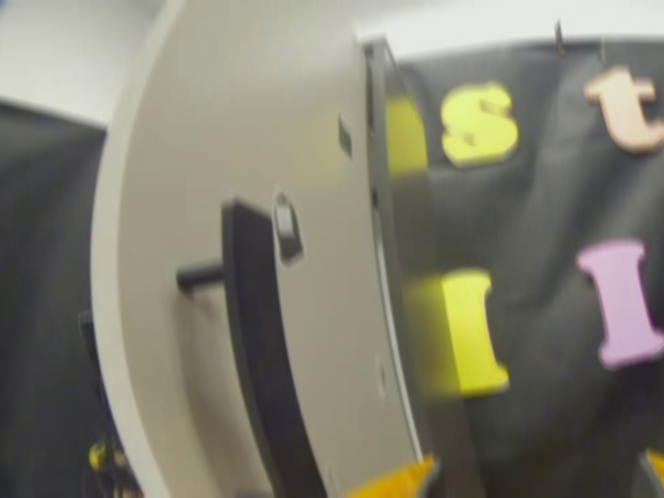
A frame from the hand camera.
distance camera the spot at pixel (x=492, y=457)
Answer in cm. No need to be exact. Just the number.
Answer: 80
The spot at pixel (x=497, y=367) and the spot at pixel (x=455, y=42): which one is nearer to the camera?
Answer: spot at pixel (x=497, y=367)
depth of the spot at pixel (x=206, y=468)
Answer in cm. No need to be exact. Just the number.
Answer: 13
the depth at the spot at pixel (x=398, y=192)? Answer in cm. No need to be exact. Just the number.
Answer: 49
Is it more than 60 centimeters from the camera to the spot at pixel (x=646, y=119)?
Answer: yes
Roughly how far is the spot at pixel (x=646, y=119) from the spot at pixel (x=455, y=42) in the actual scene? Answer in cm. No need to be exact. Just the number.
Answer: 60
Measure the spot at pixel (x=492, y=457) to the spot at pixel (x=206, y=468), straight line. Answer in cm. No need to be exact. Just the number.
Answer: 87
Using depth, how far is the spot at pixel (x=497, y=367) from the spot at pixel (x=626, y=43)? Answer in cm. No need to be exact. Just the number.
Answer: 104
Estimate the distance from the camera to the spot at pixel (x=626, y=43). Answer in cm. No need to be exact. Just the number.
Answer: 88
